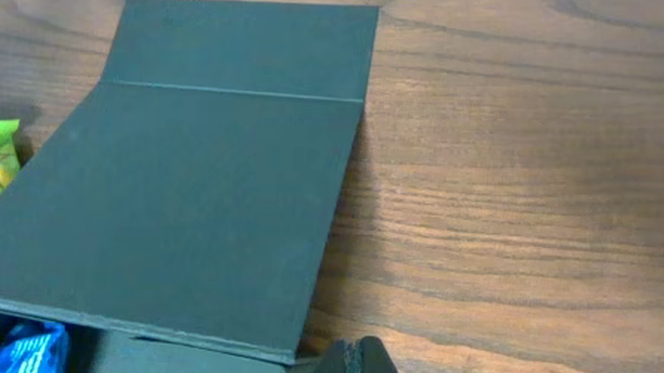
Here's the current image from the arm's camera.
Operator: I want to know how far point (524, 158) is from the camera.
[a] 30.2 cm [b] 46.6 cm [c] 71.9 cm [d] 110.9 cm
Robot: [a] 30.2 cm
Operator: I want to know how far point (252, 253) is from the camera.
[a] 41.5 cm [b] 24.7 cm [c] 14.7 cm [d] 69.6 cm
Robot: [b] 24.7 cm
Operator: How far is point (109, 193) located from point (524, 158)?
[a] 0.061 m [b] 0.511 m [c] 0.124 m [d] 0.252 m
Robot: [d] 0.252 m
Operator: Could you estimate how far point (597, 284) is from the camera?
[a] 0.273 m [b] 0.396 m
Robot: [a] 0.273 m
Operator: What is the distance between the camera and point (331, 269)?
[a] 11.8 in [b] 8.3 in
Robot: [a] 11.8 in
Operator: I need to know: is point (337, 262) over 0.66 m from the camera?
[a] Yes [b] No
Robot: [b] No
